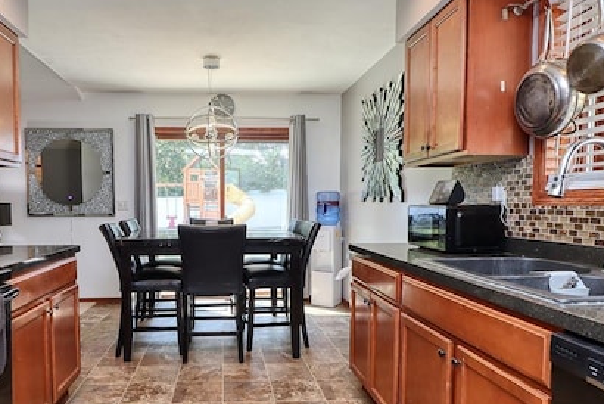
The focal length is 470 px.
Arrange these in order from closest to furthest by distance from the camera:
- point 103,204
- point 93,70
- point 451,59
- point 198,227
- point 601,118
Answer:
point 601,118
point 451,59
point 198,227
point 93,70
point 103,204

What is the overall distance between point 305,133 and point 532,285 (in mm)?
3970

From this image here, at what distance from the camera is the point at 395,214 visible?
13.3 feet

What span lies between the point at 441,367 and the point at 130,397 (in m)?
1.81

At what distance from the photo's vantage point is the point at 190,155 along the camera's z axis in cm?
543

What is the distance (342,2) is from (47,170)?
3750 mm

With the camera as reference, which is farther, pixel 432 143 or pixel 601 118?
pixel 432 143

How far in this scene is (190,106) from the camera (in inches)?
211

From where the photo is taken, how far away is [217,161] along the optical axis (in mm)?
5445

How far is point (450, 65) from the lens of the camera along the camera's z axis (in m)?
2.48

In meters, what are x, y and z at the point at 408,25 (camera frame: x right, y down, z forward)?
(0.59, -1.00, 2.88)

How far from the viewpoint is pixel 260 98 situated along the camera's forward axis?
5.51 meters

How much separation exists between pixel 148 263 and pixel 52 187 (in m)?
1.95

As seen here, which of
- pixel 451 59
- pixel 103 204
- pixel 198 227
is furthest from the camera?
pixel 103 204

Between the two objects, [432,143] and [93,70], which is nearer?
[432,143]

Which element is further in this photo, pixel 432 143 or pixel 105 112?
pixel 105 112

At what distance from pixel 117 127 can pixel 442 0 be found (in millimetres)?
3877

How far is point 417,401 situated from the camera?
189cm

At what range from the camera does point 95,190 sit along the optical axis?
200 inches

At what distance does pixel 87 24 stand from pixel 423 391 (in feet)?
10.5

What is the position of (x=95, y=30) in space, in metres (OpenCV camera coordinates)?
(-1.54, -1.27, 3.41)

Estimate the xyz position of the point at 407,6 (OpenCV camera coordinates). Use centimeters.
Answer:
(58, -111, 290)

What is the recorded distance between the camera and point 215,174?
5480 millimetres
